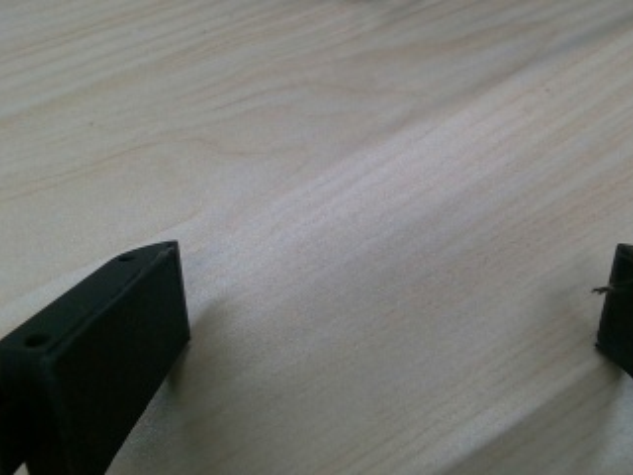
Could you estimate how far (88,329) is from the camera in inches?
2.53

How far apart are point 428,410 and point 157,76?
127 mm

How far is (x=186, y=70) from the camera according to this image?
142 millimetres

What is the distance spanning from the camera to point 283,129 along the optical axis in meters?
0.128

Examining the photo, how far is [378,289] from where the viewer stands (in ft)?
0.342

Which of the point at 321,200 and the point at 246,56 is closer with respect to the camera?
the point at 321,200

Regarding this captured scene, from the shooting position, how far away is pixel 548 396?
9.0cm

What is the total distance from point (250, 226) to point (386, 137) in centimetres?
4.7

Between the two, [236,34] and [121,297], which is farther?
[236,34]

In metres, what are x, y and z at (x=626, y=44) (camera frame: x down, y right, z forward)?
(-0.064, 0.102, 0.132)

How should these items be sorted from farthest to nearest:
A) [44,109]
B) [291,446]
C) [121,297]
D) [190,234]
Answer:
[44,109], [190,234], [291,446], [121,297]

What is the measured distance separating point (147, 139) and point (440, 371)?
10.4 centimetres

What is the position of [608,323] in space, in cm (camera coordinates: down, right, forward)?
(1.9, 6.5, 8.9)

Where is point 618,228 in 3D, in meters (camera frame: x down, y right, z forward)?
(-0.002, 0.079, 0.105)

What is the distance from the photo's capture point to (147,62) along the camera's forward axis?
145 mm

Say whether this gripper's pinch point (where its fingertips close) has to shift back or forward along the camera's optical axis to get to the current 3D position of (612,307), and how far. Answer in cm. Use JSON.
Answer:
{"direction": "back", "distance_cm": 3.7}

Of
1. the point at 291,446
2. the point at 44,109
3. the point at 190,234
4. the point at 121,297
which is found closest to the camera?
the point at 121,297

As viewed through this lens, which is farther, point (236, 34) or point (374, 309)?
point (236, 34)

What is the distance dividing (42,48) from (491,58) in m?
0.149

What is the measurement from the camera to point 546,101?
12.4cm

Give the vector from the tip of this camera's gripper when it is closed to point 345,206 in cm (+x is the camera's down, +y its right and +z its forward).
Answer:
(-1.6, -1.2, 0.3)

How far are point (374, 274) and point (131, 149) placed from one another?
0.080 meters

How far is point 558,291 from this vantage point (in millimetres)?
100

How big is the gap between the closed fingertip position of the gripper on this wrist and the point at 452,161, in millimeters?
35

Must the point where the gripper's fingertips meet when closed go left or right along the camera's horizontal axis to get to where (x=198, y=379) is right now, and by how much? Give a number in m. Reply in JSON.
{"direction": "left", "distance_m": 0.046}

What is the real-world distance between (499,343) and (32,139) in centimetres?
14.2

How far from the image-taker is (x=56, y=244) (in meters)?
0.118
